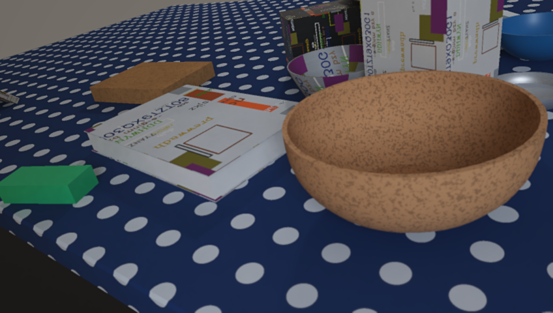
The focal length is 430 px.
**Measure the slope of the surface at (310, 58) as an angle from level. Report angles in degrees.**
69

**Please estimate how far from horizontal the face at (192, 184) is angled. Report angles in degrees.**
90

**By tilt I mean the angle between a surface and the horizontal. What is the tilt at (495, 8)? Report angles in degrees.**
90

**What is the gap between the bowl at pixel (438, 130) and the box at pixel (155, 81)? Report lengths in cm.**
26.3

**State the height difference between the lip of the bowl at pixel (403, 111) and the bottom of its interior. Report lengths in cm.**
5.7

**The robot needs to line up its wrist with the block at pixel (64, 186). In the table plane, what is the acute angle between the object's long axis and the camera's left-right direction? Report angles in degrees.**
14

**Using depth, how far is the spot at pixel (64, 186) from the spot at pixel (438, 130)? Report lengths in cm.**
28.5

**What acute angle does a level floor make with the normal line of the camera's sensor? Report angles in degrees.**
28

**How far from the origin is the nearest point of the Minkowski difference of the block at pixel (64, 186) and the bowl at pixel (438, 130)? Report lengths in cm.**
18.3

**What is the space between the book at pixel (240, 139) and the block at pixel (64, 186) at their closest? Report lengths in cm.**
3.0

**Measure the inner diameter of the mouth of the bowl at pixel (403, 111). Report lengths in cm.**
13.7

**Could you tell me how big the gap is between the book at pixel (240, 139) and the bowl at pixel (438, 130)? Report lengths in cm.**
4.8

